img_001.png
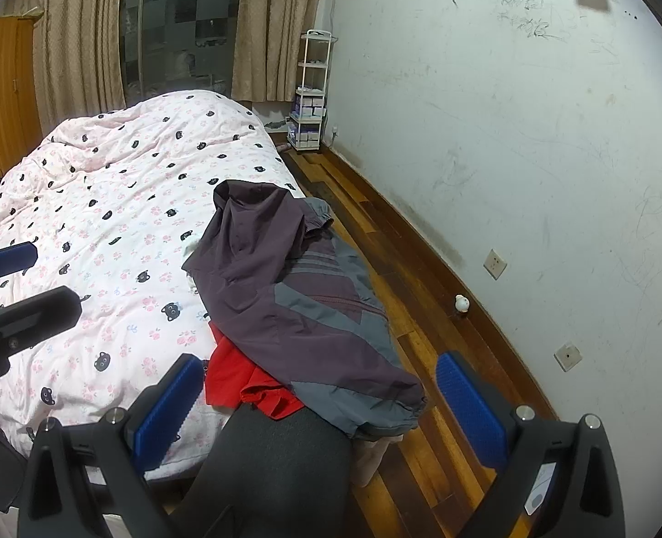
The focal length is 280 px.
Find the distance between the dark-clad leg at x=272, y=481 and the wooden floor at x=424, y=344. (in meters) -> 0.889 m
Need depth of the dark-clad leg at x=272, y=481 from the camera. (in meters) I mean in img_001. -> 0.210 m
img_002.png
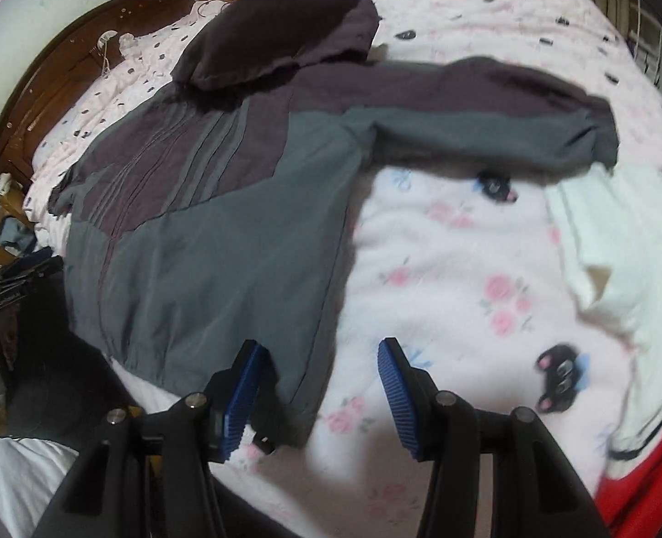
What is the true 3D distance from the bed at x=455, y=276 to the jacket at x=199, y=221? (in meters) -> 0.154 m
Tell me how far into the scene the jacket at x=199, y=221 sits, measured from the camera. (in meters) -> 0.166 m
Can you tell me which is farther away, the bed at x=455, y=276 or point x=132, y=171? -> point x=132, y=171
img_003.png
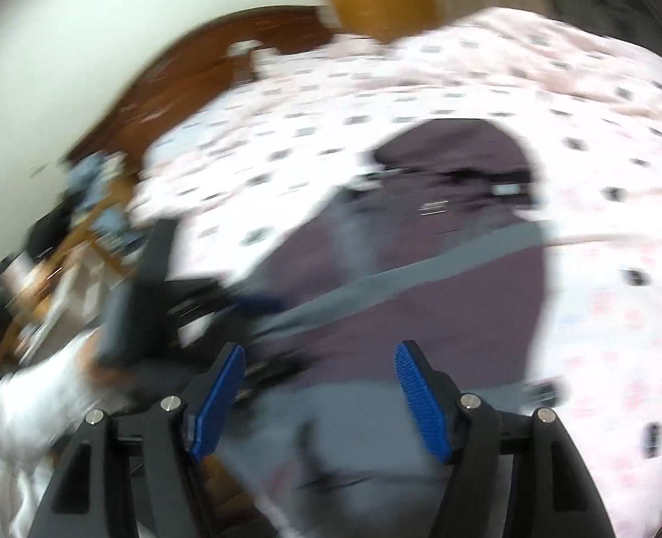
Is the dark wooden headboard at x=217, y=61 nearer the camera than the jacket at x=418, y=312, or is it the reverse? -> the jacket
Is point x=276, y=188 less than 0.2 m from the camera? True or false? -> false
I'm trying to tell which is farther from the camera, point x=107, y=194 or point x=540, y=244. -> point x=107, y=194
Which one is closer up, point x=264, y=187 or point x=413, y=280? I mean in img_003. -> point x=413, y=280
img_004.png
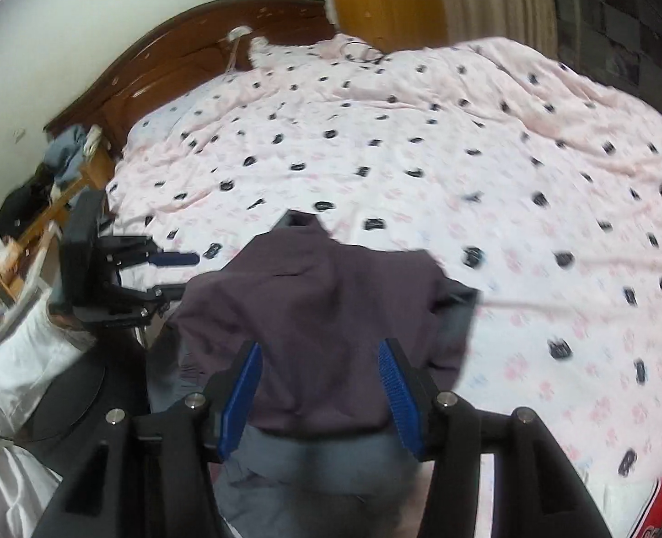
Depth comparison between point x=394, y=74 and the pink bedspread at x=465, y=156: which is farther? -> point x=394, y=74
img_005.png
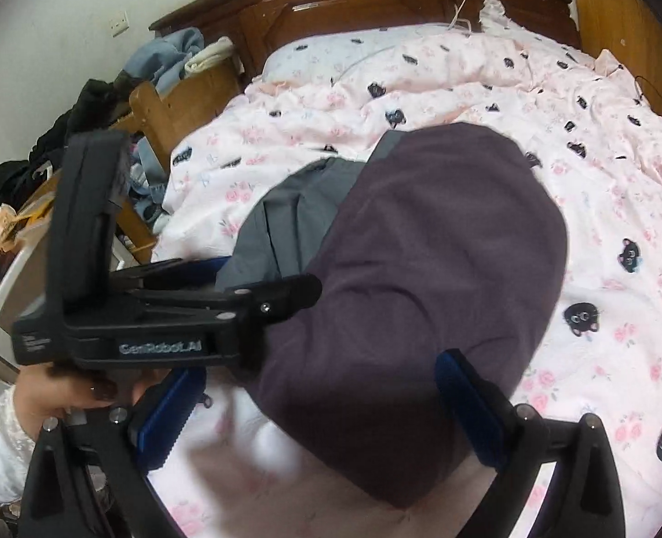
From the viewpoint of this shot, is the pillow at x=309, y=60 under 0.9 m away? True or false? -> true
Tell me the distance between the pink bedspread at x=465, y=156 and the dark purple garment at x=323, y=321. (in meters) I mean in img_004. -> 0.427 m
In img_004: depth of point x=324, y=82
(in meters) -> 0.799 m
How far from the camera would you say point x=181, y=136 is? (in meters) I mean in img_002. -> 0.248 m
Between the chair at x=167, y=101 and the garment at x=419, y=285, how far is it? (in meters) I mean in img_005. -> 0.500 m
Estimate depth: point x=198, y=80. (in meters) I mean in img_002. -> 0.214 m
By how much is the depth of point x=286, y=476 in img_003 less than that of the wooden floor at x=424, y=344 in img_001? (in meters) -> 0.826 m
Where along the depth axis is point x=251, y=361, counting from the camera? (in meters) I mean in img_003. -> 0.197 m
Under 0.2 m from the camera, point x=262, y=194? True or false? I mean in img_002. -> true
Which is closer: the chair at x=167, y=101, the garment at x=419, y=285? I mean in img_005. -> the garment
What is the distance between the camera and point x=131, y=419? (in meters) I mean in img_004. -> 0.063 m
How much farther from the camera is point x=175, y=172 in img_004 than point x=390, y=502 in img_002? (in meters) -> 0.538 m
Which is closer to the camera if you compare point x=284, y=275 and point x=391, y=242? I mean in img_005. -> point x=391, y=242
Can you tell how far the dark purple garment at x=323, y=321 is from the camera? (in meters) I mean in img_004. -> 0.226 m
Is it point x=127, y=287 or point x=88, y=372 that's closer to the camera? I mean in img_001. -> point x=88, y=372
